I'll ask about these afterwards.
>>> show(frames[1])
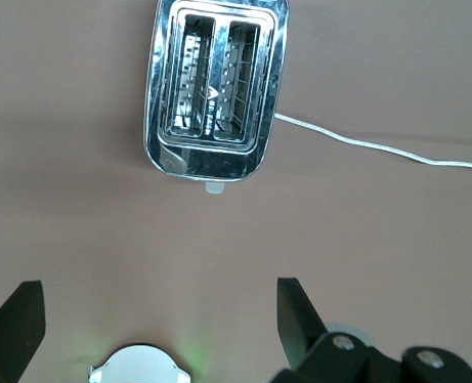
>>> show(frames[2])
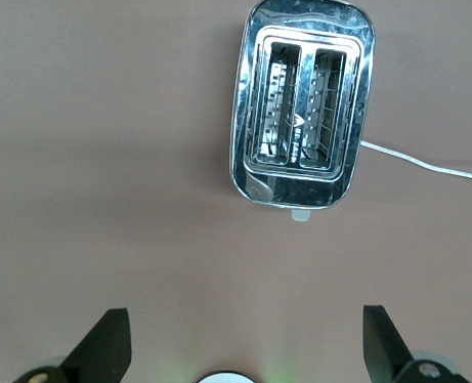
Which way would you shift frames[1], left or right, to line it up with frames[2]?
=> right
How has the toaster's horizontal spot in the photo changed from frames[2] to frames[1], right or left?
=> left
